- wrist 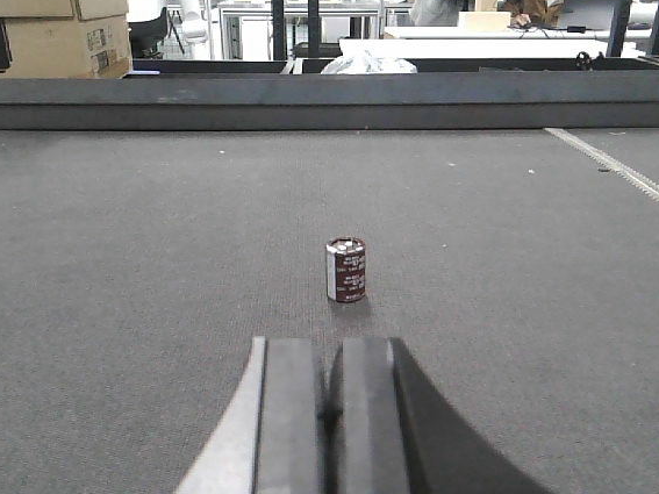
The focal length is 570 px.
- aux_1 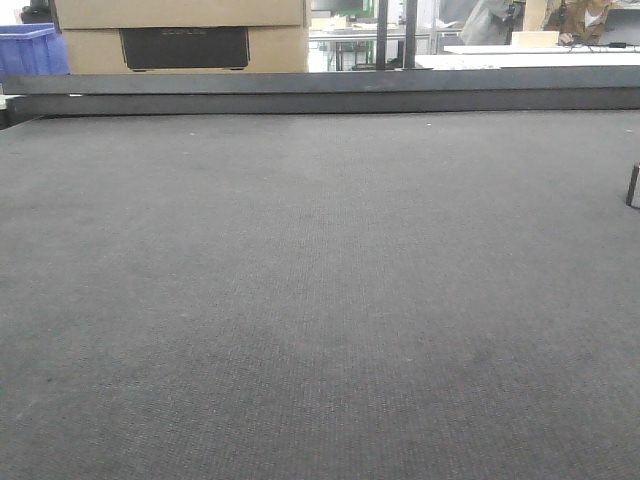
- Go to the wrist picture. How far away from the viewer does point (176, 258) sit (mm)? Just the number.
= 502
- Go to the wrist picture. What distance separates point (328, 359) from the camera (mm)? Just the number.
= 409
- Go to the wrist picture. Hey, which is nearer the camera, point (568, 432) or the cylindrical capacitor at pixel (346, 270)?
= point (568, 432)
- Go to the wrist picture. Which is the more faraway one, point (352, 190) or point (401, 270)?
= point (352, 190)
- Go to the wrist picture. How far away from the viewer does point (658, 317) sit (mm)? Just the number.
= 419
